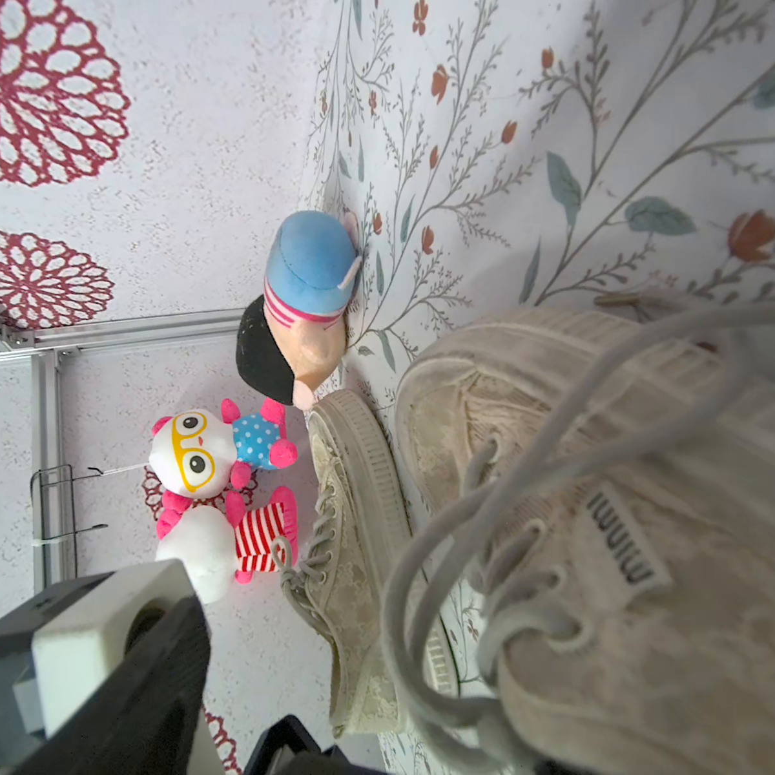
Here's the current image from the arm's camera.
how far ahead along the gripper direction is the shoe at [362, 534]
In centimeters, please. 18.6 centimeters.
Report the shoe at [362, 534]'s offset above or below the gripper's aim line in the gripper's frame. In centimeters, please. 16.0 centimeters down.
